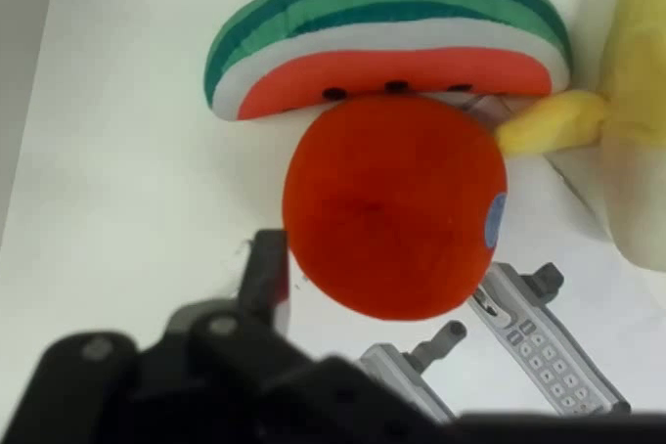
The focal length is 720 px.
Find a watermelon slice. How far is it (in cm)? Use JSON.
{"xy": [409, 17], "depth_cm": 23.1}
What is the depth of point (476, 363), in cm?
32.0
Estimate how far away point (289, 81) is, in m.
0.248
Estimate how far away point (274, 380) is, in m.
0.096
